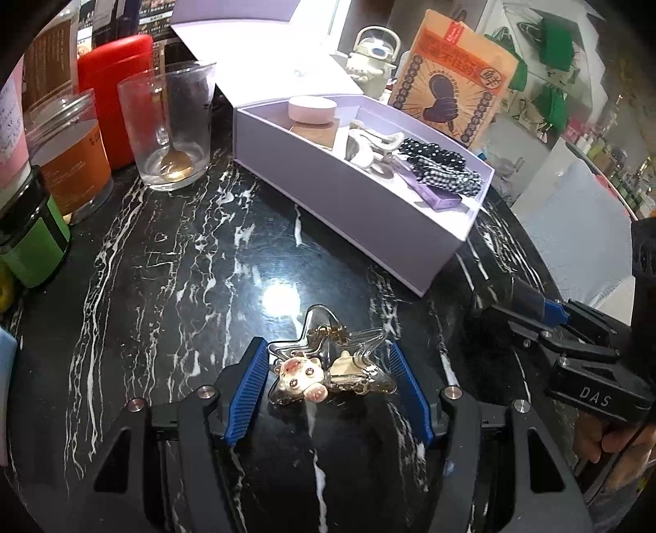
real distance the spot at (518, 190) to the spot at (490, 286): 221.5 cm
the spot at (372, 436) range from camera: 11.6 cm
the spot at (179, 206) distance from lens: 17.8 cm
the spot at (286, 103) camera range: 22.1 cm
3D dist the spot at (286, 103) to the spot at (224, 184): 11.5 cm
